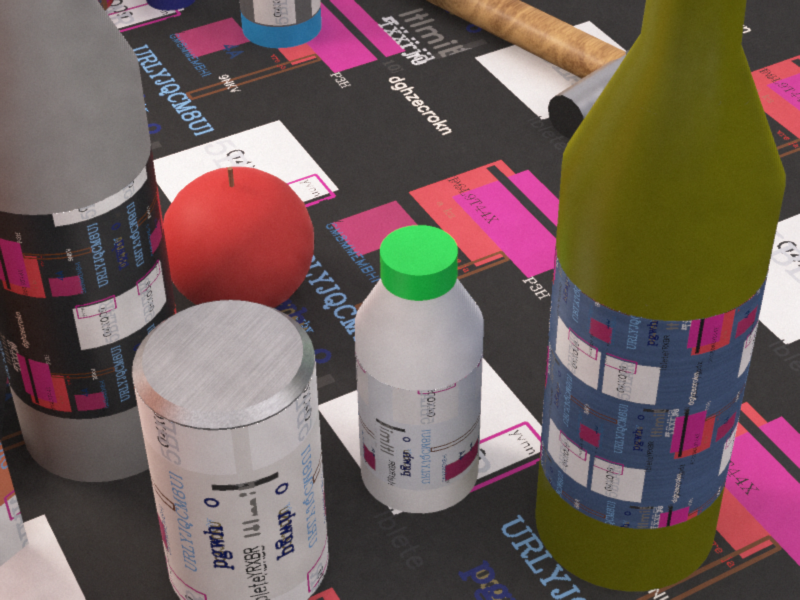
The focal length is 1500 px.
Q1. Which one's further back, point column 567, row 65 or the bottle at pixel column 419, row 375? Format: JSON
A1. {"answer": "point column 567, row 65"}

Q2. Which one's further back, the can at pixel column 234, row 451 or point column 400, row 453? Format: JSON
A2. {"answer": "point column 400, row 453"}

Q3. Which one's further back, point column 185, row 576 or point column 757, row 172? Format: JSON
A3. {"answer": "point column 185, row 576"}

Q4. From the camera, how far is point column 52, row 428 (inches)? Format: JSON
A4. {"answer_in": 25.2}

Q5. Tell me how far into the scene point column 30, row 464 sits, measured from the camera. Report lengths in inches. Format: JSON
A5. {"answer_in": 26.2}

